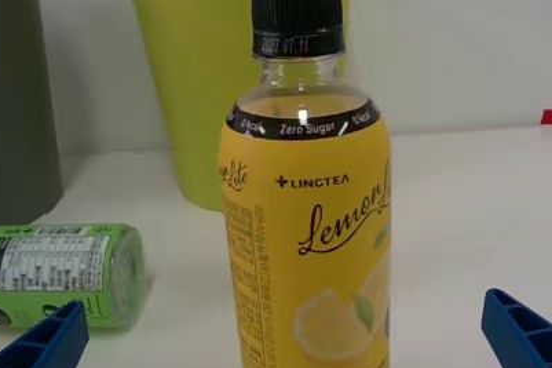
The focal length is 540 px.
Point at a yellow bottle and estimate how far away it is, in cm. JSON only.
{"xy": [307, 257], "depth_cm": 18.1}
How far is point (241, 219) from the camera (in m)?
0.187
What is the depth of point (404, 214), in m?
0.463
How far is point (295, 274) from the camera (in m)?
0.184
